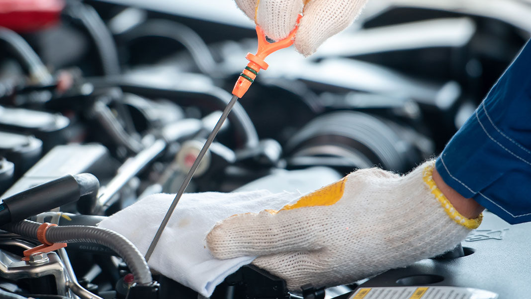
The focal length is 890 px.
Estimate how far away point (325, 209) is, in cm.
66.2
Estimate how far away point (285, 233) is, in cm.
65.4
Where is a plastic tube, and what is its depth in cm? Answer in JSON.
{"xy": [54, 235], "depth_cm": 65.8}
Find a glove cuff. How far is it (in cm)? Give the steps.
Location: (446, 200)
Edges: (416, 170), (472, 228)
Apparent span = √((472 − 416)² + (228 − 170)²) = 81 px
Actual span ≈ 5.8 cm
Distance from the camera = focal length × actual span ÷ apparent span = 890 × 5.8 ÷ 81 = 63.7 cm
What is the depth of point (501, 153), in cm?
62.1
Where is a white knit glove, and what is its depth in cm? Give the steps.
Location: (347, 230)
Edges: (212, 250), (479, 216)
Apparent span = √((479 − 212)² + (250 − 216)²) = 269 px
Actual span ≈ 19.8 cm
Distance from the camera = focal length × actual span ÷ apparent span = 890 × 19.8 ÷ 269 = 65.5 cm
